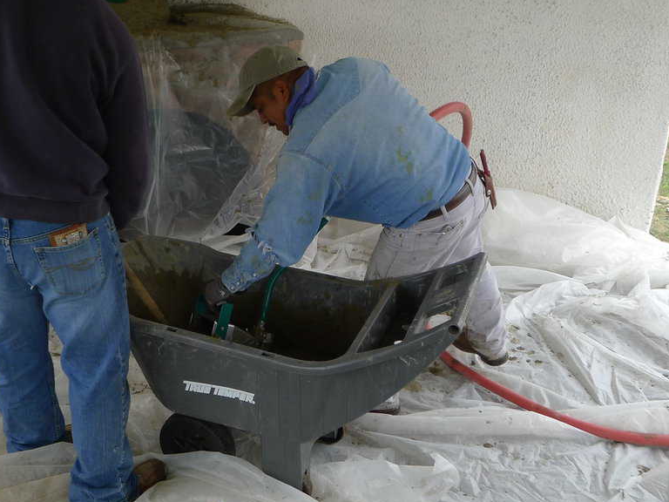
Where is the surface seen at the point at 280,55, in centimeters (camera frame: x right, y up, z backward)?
(-15, 55, -186)

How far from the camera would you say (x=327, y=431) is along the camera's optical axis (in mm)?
1678

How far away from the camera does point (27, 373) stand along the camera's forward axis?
164cm

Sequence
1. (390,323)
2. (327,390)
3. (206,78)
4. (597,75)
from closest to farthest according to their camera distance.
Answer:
1. (327,390)
2. (390,323)
3. (206,78)
4. (597,75)

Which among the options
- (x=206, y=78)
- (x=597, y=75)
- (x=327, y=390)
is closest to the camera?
(x=327, y=390)

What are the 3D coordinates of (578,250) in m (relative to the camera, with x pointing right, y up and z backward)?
(1.18, 0.00, -3.30)

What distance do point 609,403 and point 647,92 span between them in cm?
172

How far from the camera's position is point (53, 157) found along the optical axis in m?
1.28

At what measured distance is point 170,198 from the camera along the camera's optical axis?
9.46 ft

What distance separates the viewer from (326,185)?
71.8 inches

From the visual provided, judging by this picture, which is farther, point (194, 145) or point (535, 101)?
point (535, 101)

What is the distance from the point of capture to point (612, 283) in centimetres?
317

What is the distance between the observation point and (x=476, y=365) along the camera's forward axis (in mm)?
2587

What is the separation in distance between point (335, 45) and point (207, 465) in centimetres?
222

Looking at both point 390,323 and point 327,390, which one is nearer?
point 327,390

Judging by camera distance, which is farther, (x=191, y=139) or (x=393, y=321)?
(x=191, y=139)

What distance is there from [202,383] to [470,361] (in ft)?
4.22

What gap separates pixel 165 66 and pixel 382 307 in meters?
1.50

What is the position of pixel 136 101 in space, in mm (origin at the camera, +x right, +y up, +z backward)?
(-425, 320, -1408)

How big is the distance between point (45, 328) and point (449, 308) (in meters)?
1.05

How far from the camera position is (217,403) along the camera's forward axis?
5.54 feet

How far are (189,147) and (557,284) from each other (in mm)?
1767

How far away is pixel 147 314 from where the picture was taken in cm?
190
